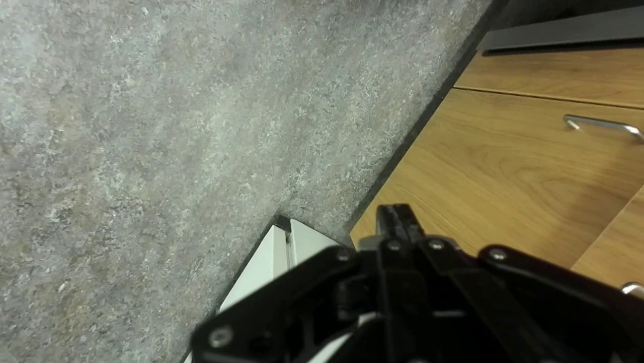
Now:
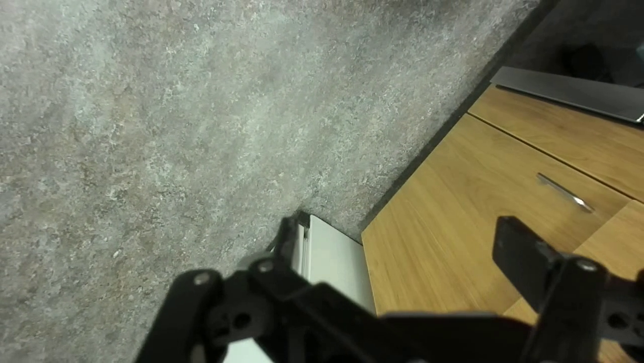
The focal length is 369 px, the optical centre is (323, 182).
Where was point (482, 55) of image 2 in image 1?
[460, 30]
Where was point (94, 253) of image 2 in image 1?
[35, 289]
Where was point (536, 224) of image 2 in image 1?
[573, 173]
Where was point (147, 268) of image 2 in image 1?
[101, 301]
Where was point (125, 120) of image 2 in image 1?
[64, 124]
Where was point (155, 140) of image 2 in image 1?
[103, 146]
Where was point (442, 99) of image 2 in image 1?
[423, 79]
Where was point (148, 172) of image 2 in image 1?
[96, 185]
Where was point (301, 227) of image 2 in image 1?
[281, 231]
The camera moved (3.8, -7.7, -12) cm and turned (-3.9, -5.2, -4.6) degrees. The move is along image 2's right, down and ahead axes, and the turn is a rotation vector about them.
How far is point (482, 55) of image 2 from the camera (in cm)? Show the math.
Same point in image 1: (460, 30)
Lens distortion: small
Corrected for the turn = (460, 30) rotated by (3.9, 5.2, 4.6) degrees = (518, 7)
Shift in y = 7 - 55 = -48 px
Pixels from centre = 7 - 182 = -175 px
Depth = (focal length * move down - pixels from centre * move ahead) / shift = (369 * (-7.7) - (-175) * (-12)) / (-48) = (-2841.3 - 2100) / (-48) = -4941.3 / (-48) = 102.9 cm
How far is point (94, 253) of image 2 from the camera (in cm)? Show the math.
Same point in image 1: (35, 289)
Lens distortion: small
Corrected for the turn = (35, 289) rotated by (3.9, 5.2, 4.6) degrees = (83, 236)
Shift in y = 236 - 253 = -17 px
Pixels from centre = 236 - 182 = 54 px
Depth = (focal length * move down - pixels from centre * move ahead) / shift = (369 * (-7.7) - 54 * (-12)) / (-17) = (-2841.3 - (-648)) / (-17) = -2193.3 / (-17) = 129.0 cm
